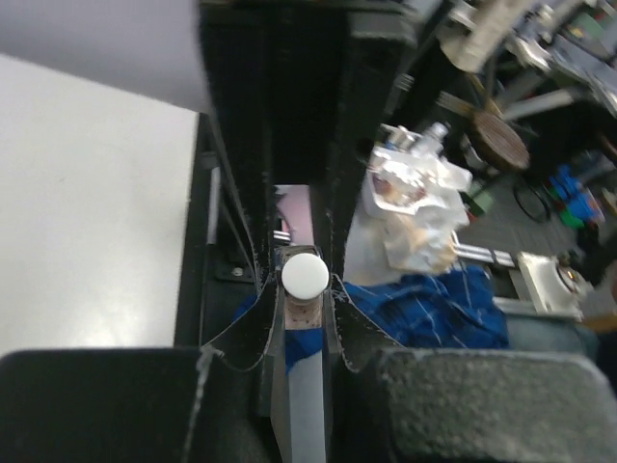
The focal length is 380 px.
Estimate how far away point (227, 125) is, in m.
0.133
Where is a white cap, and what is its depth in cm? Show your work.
Position in the image: (305, 275)
Endpoints: (288, 293), (321, 259)
Span in the image = √((321 − 288)² + (293 − 259)²) = 47 px
Real span ≈ 1.5 cm
Depth = focal length × real span ÷ span in the image = 380 × 1.5 ÷ 47 = 12.1 cm
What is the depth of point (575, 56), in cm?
233.6
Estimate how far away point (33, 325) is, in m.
0.446
